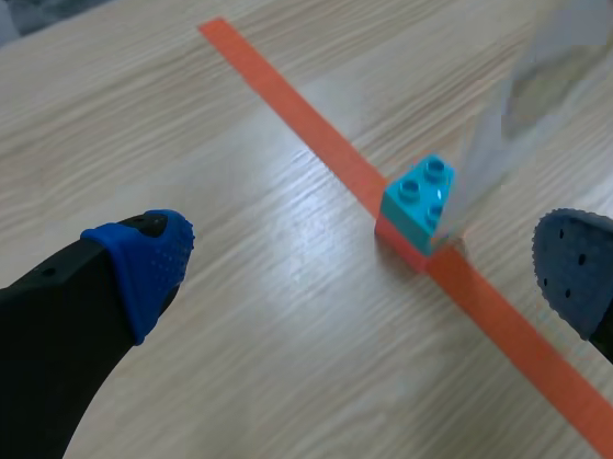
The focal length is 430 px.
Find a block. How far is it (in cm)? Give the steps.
Position in the image: (418, 203)
Opposite edges: (403, 236), (428, 156)
Span in the image = √((428 - 403)² + (236 - 156)²) = 84 px
Physical span ≈ 3.7 cm
Depth = focal length · physical span / span in the image = 430 · 3.7 / 84 = 18.9 cm
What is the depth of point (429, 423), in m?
0.18
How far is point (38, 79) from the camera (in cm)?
27.1
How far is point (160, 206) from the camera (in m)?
0.23
